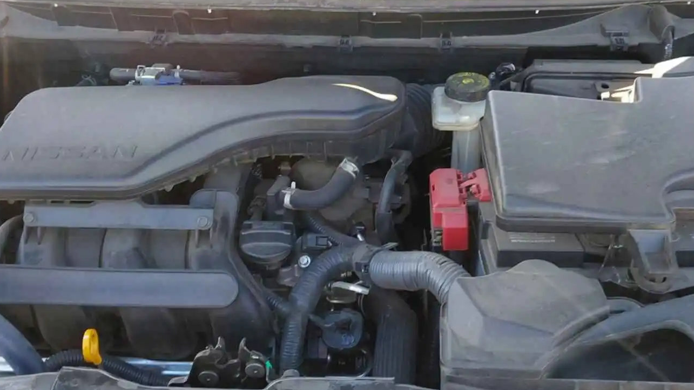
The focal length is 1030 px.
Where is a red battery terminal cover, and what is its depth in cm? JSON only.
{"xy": [455, 205], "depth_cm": 126.0}
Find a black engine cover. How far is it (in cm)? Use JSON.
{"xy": [179, 135], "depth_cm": 127.8}
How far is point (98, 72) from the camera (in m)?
1.556
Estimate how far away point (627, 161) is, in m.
1.196
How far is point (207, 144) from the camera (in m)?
1.277
